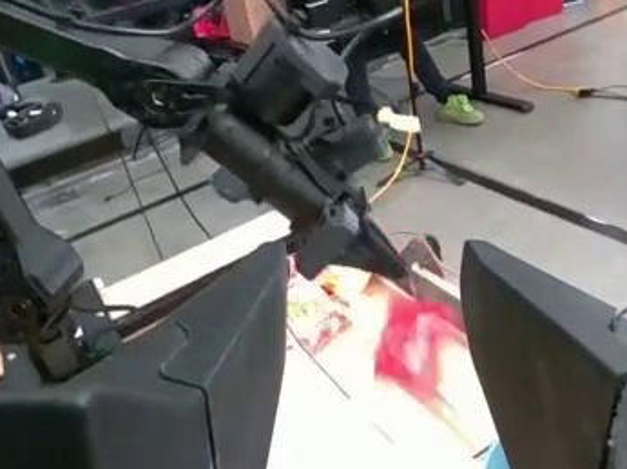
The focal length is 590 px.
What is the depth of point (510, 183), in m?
2.53
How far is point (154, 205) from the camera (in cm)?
301.1
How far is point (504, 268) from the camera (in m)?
0.09
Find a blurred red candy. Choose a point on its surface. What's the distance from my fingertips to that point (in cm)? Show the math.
Where the fingertips would meet: at (383, 264), depth: about 10.9 cm
Blurred red candy: at (421, 337), depth: about 59.2 cm
Forward = object depth - fingertip depth = 59.2 - 10.9 = 48.3 cm
Right of the fingertips: about 8.5 cm
Down from the fingertips: about 15.7 cm
Distance = sqrt(forward^2 + right^2 + down^2) = sqrt(48.3^2 + 8.5^2 + 15.7^2) = 51.5 cm
